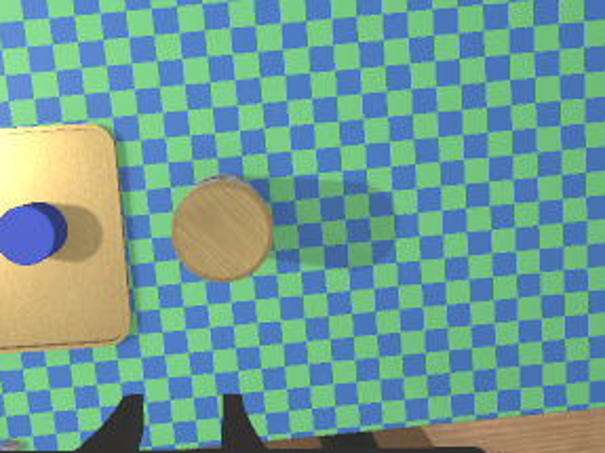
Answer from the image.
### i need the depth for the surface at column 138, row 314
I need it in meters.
about 0.496 meters

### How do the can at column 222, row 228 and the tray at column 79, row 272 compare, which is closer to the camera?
the can

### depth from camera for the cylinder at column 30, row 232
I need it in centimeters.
about 43.4 centimeters

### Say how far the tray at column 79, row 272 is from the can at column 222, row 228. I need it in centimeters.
about 17.7 centimeters

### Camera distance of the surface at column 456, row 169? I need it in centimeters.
about 51.6 centimeters

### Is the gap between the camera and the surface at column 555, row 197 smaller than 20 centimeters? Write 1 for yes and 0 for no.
0

